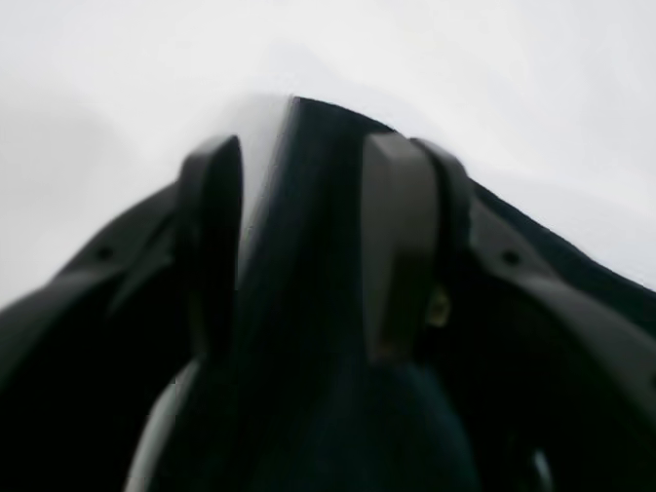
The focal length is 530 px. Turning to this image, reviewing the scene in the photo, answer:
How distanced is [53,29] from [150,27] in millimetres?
37

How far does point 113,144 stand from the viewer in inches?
7.28

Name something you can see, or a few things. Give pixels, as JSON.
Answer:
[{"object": "T-shirt", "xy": [301, 312]}]

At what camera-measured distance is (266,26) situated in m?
0.196

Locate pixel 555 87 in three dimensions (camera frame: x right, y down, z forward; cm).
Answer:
(8.6, -6.0, 19.9)

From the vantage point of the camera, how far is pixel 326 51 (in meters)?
0.196

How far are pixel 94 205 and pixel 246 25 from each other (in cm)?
8.7

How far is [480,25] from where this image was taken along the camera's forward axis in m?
0.202

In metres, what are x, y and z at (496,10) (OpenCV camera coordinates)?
(0.066, -0.092, 0.203)

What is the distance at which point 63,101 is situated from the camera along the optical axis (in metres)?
0.186

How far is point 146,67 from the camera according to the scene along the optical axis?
19.0 centimetres

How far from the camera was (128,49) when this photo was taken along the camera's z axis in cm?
19.1

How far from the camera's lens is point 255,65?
0.192 meters

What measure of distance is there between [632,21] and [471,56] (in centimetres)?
6.7

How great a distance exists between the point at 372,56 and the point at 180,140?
78 millimetres
